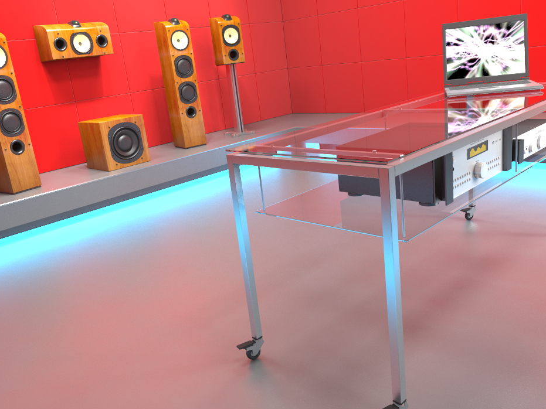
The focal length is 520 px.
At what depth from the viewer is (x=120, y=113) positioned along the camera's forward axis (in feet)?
14.6

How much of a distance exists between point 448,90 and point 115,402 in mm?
1699

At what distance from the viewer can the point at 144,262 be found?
264 centimetres

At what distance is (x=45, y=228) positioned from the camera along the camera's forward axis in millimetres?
3454

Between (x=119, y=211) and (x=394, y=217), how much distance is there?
2.83 metres

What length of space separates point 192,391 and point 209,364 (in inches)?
5.3

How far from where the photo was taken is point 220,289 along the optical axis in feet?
7.31

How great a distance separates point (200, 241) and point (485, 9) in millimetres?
3021

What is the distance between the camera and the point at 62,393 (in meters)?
1.63

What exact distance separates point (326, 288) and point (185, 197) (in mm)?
1934

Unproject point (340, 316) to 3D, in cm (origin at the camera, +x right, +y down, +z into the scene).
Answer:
(24, 41, 189)

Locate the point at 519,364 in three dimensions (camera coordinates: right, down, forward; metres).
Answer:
(0.71, 0.46, 1.51)

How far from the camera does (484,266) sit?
215 cm

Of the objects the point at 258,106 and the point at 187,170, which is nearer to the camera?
the point at 187,170

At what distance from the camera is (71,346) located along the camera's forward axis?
190 centimetres

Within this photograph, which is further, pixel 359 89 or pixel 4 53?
pixel 359 89

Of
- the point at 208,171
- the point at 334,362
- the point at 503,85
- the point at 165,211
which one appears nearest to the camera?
the point at 334,362

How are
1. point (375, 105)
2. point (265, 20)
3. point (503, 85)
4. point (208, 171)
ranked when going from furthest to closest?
point (265, 20) → point (375, 105) → point (208, 171) → point (503, 85)

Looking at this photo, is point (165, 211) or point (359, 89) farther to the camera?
point (359, 89)

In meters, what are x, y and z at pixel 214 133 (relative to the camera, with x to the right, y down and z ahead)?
(-0.58, -0.70, 5.10)

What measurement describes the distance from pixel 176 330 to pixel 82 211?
2081 mm

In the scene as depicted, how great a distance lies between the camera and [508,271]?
82.2 inches

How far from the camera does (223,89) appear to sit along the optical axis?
205 inches
